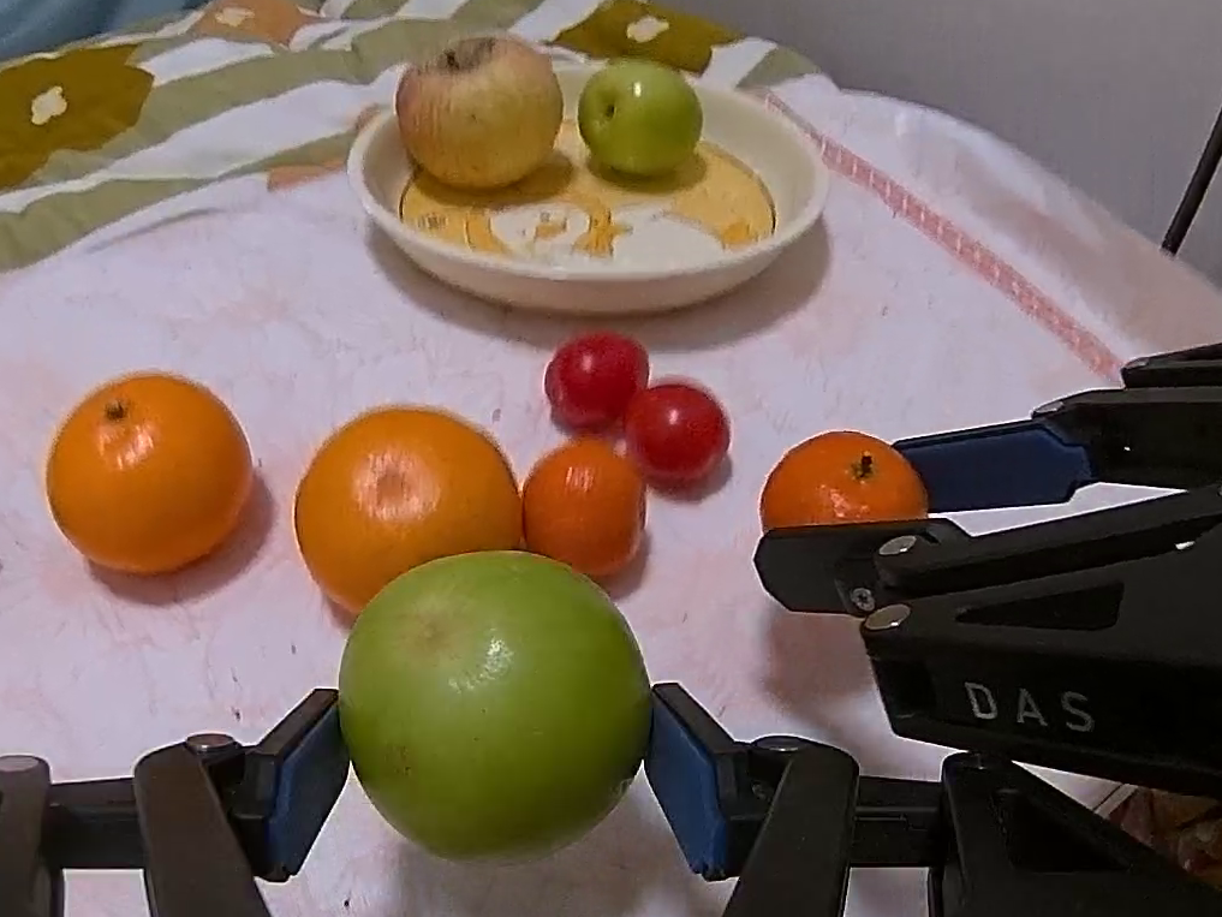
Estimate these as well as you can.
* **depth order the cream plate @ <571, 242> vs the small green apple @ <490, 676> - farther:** The cream plate.
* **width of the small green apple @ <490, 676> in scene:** 0.047 metres.
